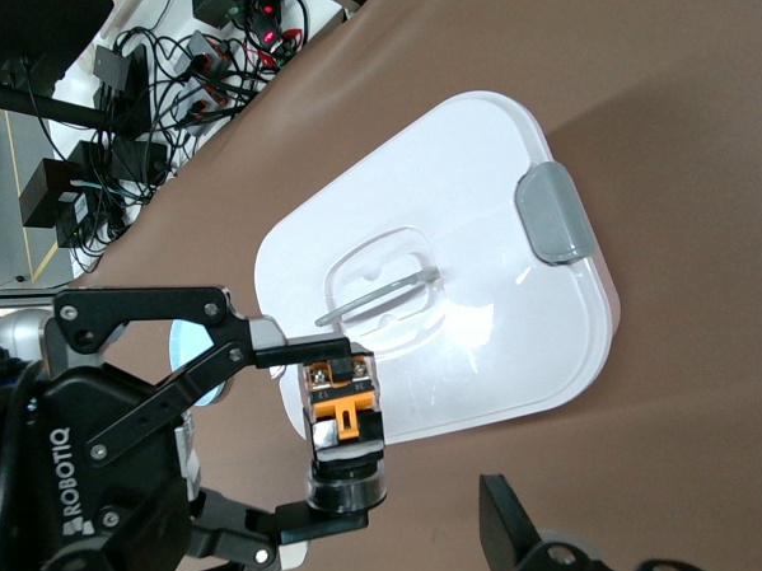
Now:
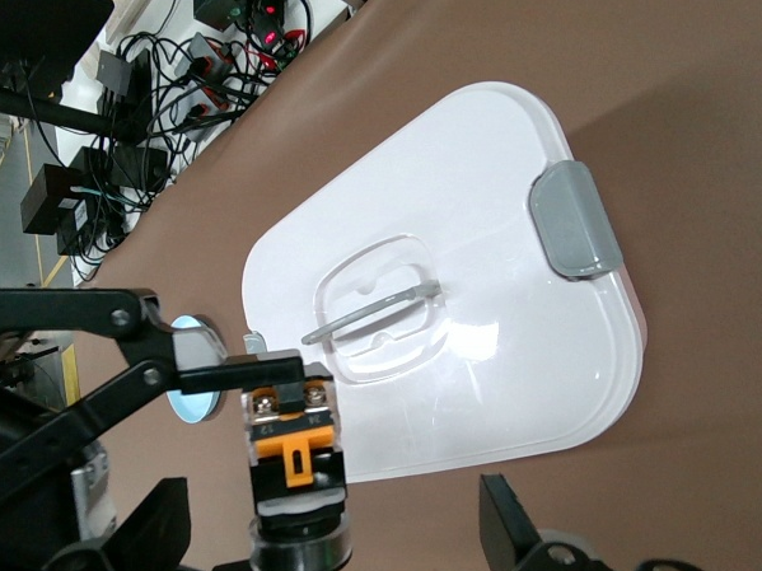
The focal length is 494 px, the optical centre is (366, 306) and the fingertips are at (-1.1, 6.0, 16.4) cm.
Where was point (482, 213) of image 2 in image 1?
[475, 207]
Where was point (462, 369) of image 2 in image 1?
[459, 344]
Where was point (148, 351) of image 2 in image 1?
[230, 335]
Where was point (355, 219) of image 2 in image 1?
[360, 213]
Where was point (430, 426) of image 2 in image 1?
[432, 395]
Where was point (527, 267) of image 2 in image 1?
[514, 254]
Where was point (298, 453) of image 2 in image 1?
[347, 413]
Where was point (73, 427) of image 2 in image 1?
[179, 394]
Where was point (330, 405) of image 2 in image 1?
[370, 375]
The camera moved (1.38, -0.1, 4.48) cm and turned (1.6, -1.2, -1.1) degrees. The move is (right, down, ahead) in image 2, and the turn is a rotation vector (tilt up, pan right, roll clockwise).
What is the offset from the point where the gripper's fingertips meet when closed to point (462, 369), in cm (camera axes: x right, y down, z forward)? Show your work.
Same point in image 1: (459, 344)
Lens distortion: small
With the camera's turn undone = (459, 344) rotated by (-1.6, 1.2, 1.1) degrees = (469, 360)
Shift in y = 360 − 369 = -9 px, too small to triangulate
Depth by eye ≈ 31.6 cm
Right of the camera = (x − centre x) × depth / focal length = (462 − 366) × 31.6 / 494 = 6.1 cm
Down from the camera = (y − centre y) × depth / focal length = (369 − 306) × 31.6 / 494 = 4.0 cm
Offset = (right, down, depth) − fingertips = (6.1, 4.0, 31.6) − (-1.1, 6.0, 16.4) = (7.2, -2.0, 15.2) cm
Is that point where the fingertips would close? no
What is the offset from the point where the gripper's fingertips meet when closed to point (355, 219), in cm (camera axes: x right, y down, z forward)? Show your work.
Same point in image 1: (360, 213)
Lens distortion: small
With the camera's turn undone = (360, 213) rotated by (-1.6, 1.2, 1.1) degrees = (372, 227)
Shift in x = 372 − 355 = 17 px
Pixels from centre = 372 − 366 = 6 px
Depth = (focal length × move right − pixels from centre × move ahead) / shift = (494 × 1.38 − 6 × 4.48) / 17 = (681.72 − 26.88) / 17 = 654.84 / 17 = 38.5 cm
Right of the camera = (x − centre x) × depth / focal length = (355 − 366) × 38.5 / 494 = -0.9 cm
Down from the camera = (y − centre y) × depth / focal length = (219 − 306) × 38.5 / 494 = -6.8 cm
Offset = (right, down, depth) − fingertips = (-0.9, -6.8, 38.5) − (-1.1, 6.0, 16.4) = (0.2, -12.8, 22.1) cm
Is that point where the fingertips would close? no
